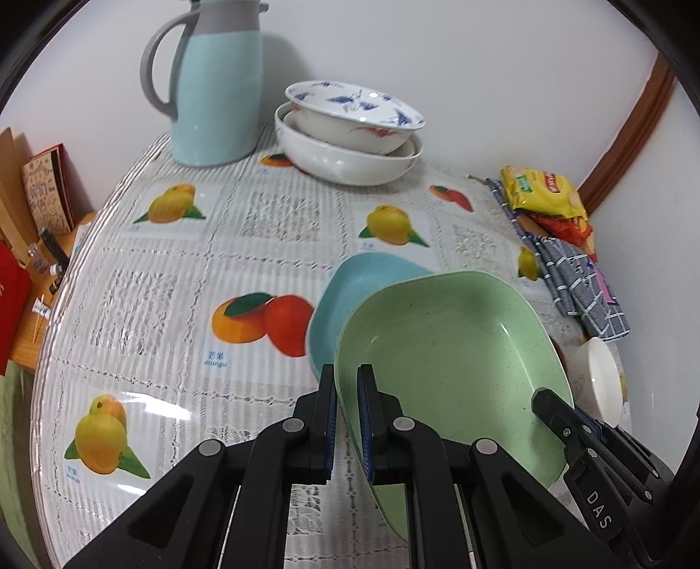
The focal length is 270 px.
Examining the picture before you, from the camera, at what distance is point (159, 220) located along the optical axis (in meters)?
0.220

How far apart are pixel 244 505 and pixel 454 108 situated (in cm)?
54.7

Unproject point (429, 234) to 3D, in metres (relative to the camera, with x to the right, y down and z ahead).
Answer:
(0.101, -0.084, 0.305)

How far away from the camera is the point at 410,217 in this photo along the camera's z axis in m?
0.308

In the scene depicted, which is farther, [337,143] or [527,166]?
[527,166]

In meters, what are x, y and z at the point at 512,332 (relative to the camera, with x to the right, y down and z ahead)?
(0.115, 0.019, 0.159)

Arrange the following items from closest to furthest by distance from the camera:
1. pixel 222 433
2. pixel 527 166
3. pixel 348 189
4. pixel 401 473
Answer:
pixel 401 473 < pixel 222 433 < pixel 348 189 < pixel 527 166

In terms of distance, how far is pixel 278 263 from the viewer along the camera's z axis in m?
0.231

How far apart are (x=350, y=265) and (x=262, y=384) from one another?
114mm

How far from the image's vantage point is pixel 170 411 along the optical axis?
0.488 feet

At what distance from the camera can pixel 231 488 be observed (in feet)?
0.201

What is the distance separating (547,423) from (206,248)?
298mm

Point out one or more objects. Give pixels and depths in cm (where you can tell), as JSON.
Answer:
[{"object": "blue plate", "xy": [350, 285], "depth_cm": 21.7}, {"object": "light blue thermos jug", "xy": [209, 83]}, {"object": "green square plate", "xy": [456, 349], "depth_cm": 15.6}]

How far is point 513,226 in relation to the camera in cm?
40.3

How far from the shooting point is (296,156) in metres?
0.262

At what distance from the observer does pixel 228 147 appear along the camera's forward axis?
274 millimetres

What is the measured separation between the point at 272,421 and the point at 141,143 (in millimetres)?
463

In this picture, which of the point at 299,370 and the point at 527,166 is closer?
the point at 299,370
